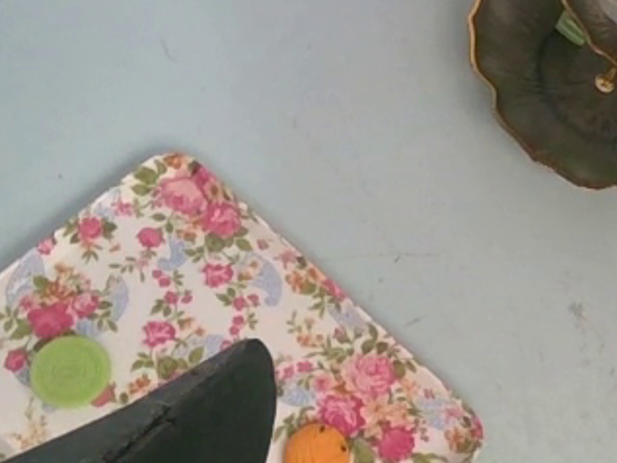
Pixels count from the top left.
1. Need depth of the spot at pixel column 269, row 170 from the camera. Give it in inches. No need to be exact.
Around 24 in.
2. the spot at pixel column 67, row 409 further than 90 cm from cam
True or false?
False.
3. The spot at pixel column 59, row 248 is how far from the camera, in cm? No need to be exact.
Around 58 cm.
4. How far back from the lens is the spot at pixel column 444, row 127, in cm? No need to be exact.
Around 64 cm.
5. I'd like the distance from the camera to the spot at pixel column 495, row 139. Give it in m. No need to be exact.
Around 0.64 m.
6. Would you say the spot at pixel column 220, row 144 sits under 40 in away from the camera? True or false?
True.
